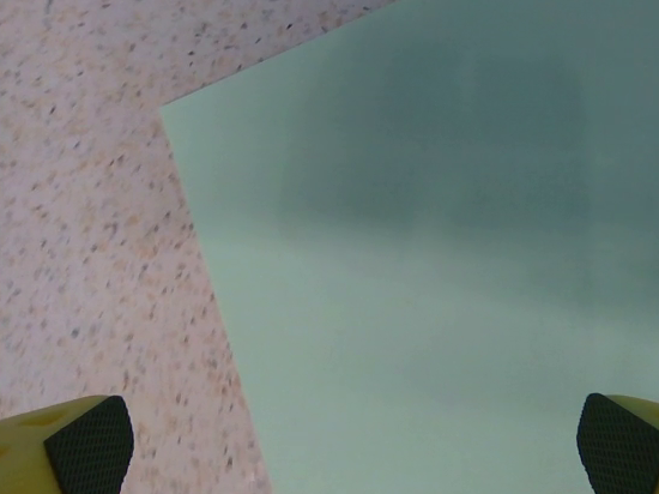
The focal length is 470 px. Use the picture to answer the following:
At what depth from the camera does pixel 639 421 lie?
7.4cm

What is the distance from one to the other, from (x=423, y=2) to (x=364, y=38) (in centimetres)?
2.1

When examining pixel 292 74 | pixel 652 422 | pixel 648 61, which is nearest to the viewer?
pixel 652 422

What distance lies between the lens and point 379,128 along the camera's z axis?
0.146 m

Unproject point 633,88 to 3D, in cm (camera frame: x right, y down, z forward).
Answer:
(8.4, -4.4, 12.5)

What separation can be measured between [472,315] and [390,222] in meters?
0.038

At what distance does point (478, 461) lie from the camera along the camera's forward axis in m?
0.139

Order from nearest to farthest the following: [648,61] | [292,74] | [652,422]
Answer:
[652,422] < [648,61] < [292,74]

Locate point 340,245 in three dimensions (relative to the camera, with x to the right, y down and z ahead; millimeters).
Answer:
(4, -1, 150)

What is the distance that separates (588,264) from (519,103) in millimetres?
50

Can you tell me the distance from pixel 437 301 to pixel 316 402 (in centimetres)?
5.2

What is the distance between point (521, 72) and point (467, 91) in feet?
0.052

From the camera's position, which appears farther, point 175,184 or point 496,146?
point 175,184

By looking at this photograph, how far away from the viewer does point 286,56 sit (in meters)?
0.155

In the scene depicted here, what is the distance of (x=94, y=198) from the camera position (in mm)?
178

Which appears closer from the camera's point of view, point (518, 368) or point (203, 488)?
point (518, 368)

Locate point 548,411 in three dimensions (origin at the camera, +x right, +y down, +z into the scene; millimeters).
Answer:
(63, 48, 133)

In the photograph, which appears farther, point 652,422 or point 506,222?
point 506,222

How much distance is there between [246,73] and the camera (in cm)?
15.9

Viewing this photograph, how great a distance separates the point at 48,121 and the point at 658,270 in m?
0.214

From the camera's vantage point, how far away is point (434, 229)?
0.141m

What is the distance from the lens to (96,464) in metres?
0.084

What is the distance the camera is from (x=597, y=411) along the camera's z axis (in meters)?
0.085
